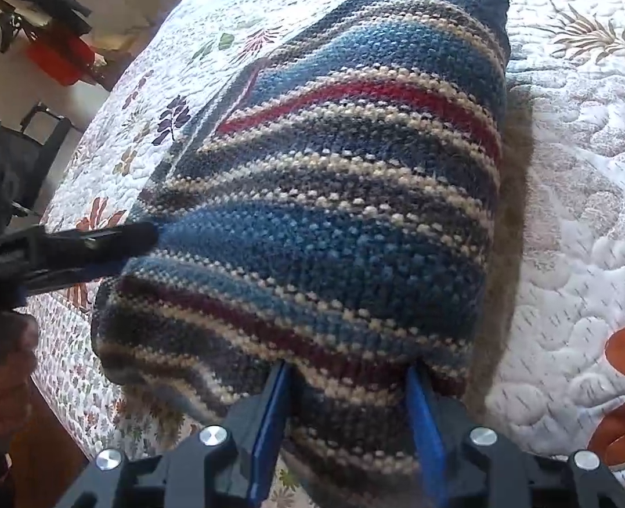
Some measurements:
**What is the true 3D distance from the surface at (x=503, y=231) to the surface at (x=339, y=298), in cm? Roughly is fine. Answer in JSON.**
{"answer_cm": 10}

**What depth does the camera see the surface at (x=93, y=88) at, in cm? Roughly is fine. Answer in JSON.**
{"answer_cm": 191}

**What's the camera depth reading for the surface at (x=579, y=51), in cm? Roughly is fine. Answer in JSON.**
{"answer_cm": 17}

